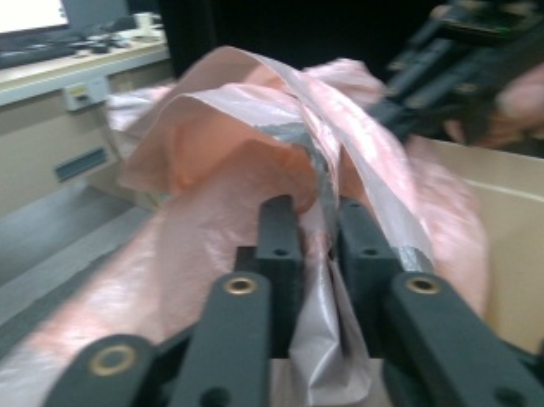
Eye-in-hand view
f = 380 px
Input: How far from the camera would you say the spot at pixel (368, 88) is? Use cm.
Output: 22.1
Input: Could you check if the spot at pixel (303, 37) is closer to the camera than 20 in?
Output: no
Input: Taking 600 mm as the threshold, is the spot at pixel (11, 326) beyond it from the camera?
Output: yes
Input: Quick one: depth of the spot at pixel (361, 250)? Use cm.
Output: 8.1
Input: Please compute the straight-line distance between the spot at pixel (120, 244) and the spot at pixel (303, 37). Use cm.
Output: 113.5
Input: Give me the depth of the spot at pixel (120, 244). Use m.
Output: 1.635
